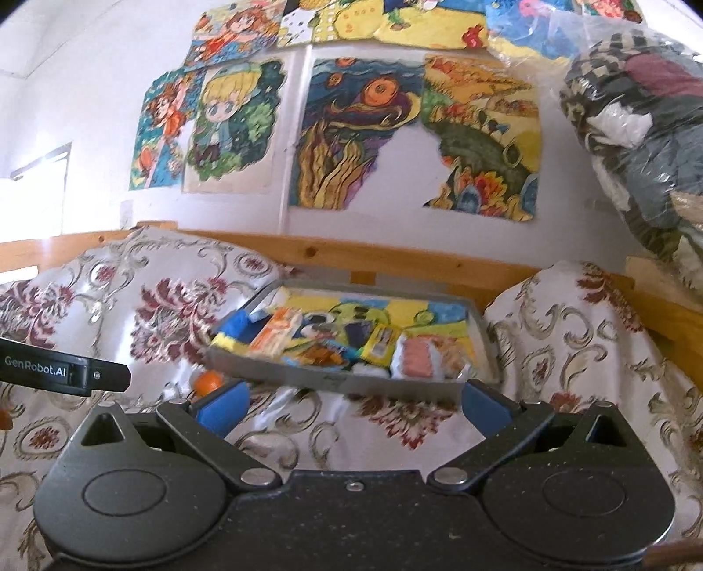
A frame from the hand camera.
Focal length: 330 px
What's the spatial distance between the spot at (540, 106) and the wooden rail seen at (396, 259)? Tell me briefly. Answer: About 48.9 centimeters, straight-line.
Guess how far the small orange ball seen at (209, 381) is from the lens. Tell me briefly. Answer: It's roughly 37.6 centimeters from the lens.
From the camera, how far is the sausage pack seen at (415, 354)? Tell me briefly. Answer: 38.0 centimeters.
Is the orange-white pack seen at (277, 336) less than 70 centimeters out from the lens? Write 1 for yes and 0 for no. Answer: 1
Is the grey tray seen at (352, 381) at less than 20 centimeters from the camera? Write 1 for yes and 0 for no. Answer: 0
